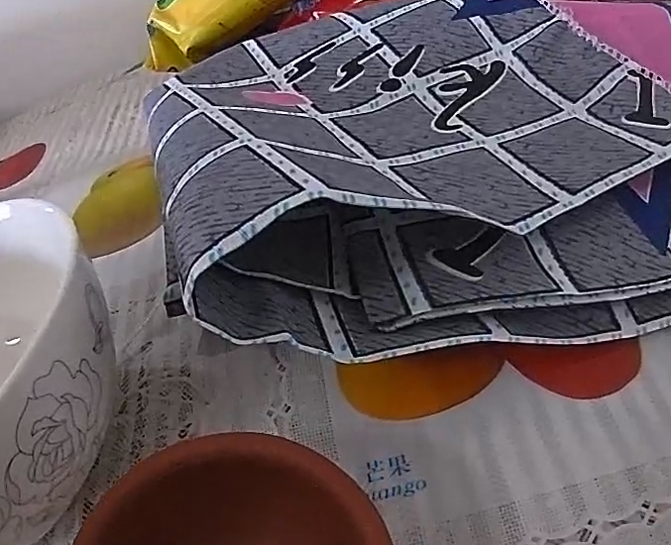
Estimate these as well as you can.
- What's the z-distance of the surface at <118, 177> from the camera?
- Somewhere near 10.9 inches.
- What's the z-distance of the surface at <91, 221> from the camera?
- Somewhere near 10.4 inches.
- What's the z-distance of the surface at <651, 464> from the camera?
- Somewhere near 5.0 inches.
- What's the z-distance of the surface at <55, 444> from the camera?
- Somewhere near 4.8 inches.
